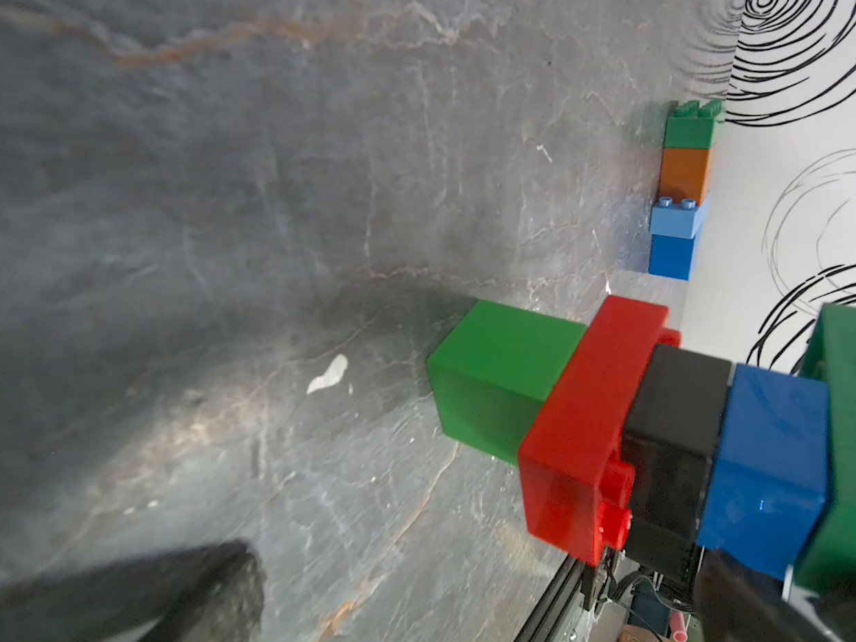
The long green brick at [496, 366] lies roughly 5 cm from the fingertips.
